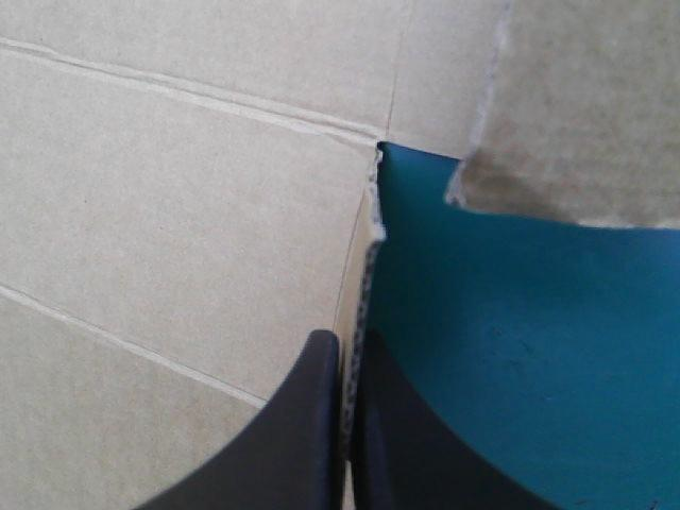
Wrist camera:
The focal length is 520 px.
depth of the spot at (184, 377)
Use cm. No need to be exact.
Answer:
roughly 21cm
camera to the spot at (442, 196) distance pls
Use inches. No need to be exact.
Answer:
roughly 6in
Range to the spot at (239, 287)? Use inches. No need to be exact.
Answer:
roughly 7in
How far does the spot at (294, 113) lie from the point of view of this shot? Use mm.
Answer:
roughly 165mm
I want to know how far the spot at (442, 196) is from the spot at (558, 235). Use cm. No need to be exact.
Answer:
roughly 3cm
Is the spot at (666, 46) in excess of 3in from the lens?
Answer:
yep
